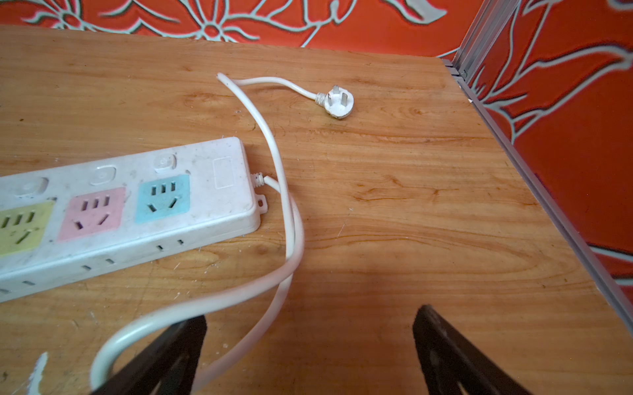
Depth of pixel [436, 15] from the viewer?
14.6 inches

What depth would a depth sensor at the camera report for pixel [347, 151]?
9.4 inches

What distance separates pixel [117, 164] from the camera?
6.7 inches

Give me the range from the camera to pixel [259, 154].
9.0 inches

